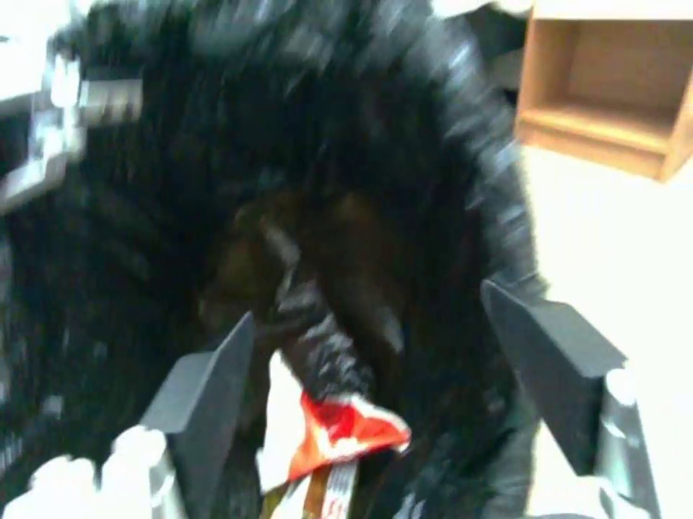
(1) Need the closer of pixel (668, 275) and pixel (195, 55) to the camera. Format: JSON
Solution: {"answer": "pixel (195, 55)"}
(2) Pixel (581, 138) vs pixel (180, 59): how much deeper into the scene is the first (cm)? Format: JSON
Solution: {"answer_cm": 76.4}
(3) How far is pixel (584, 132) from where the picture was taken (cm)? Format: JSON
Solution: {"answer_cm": 95.5}
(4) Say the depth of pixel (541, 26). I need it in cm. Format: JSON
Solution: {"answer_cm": 99.6}
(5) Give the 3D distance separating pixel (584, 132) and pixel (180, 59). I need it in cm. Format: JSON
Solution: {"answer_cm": 106.8}
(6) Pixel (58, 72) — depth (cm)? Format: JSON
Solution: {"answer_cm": 15.6}
